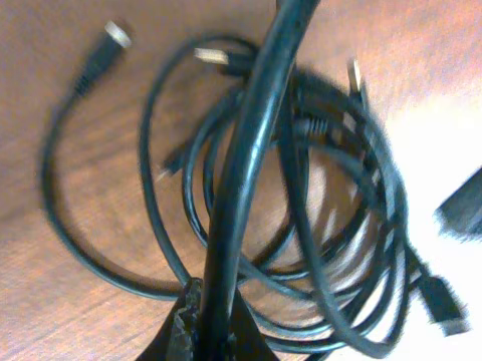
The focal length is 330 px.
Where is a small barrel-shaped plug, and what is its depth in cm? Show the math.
Position in the image: (113, 36)
Edge pixels: (76, 81), (123, 29)
Span in pixels = √((123 − 76)² + (81 − 29)²) = 70 px
Real span ≈ 4.2 cm
Distance = focal length × real span / span in pixels = 330 × 4.2 / 70 = 19.8 cm
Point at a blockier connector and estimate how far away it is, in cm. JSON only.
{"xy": [439, 300], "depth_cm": 19.2}
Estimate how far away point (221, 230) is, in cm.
6.4
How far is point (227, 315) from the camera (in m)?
0.067
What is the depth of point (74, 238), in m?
0.183
